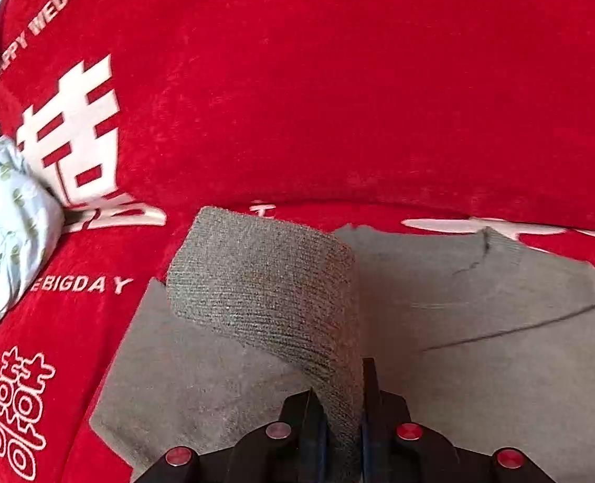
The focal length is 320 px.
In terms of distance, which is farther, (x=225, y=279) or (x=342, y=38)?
(x=342, y=38)

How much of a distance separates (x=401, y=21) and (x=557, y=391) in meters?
0.288

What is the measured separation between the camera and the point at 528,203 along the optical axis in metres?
0.233

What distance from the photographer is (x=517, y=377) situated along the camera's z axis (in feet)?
0.555

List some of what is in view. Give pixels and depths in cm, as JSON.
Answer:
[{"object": "sleeve", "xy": [280, 294], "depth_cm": 8.4}]

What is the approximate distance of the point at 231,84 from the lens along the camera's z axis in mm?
262

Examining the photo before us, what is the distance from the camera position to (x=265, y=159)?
0.939ft

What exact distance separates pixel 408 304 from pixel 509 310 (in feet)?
0.270

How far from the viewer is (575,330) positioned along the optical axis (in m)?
0.173

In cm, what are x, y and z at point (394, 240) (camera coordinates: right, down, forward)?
(8.9, -0.1, 29.1)

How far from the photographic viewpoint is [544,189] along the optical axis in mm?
212

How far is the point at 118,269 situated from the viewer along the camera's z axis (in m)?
0.401

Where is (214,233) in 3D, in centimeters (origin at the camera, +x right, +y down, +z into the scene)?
(-2.5, -0.3, 9.7)

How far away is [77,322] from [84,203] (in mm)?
203

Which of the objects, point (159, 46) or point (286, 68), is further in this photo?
point (159, 46)

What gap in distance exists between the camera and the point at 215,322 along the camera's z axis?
0.265ft

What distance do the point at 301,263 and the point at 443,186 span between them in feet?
0.694

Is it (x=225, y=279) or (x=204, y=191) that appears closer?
(x=225, y=279)
